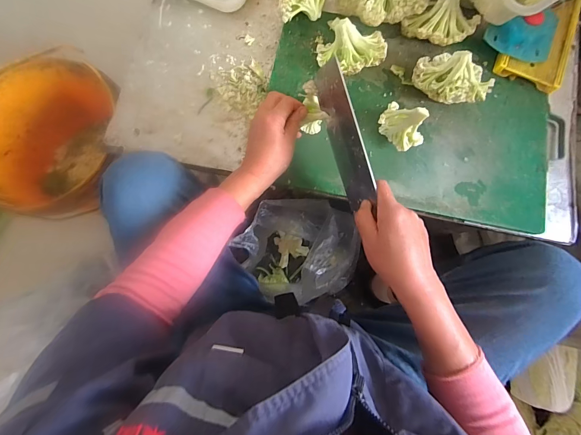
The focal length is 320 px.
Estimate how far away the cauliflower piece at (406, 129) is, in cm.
48.0
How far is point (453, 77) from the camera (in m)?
0.466
